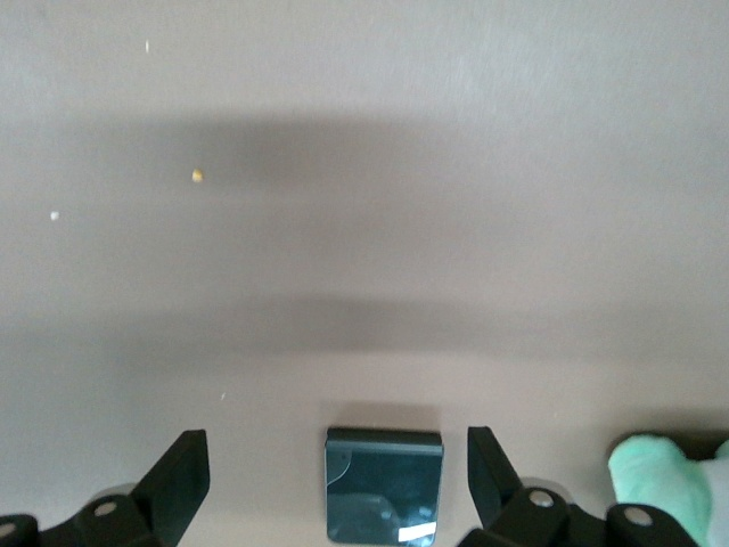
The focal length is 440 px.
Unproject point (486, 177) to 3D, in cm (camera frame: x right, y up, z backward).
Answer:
(5.9, 4.9, -21.8)

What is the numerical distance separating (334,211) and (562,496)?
163 millimetres

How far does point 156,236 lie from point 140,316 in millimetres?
51

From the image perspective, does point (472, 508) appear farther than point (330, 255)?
Yes

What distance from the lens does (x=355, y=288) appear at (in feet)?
0.80

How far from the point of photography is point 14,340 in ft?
0.87

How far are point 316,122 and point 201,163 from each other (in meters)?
0.06

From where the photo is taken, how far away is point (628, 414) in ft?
0.86

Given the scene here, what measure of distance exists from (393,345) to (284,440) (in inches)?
3.88

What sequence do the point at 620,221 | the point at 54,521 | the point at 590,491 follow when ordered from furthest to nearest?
1. the point at 54,521
2. the point at 590,491
3. the point at 620,221

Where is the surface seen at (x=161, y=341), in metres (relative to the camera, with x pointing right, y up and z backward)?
(-0.122, -0.039, -0.260)

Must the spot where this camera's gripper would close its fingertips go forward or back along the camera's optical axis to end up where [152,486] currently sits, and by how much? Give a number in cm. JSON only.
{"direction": "back", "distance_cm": 4.9}

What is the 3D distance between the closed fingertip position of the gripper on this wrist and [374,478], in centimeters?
13.1

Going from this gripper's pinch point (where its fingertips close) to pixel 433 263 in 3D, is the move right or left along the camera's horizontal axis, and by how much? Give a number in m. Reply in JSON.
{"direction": "right", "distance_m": 0.046}

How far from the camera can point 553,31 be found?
19.5 cm

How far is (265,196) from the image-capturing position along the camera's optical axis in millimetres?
227

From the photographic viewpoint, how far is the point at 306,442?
11.08 inches

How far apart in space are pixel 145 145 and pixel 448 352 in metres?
0.20

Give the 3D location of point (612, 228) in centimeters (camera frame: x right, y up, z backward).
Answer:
(12.5, 2.4, -22.4)

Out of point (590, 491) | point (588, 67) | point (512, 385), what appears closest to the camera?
point (588, 67)

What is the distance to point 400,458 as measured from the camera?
10.58 inches

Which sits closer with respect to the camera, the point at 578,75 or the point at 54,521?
the point at 578,75

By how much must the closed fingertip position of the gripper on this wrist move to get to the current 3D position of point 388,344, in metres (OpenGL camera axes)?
(0.023, 0.020, -0.090)

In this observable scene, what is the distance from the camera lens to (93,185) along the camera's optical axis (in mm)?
229

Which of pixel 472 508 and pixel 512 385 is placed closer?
pixel 512 385

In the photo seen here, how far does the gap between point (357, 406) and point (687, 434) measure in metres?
0.20

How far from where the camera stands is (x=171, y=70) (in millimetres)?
208
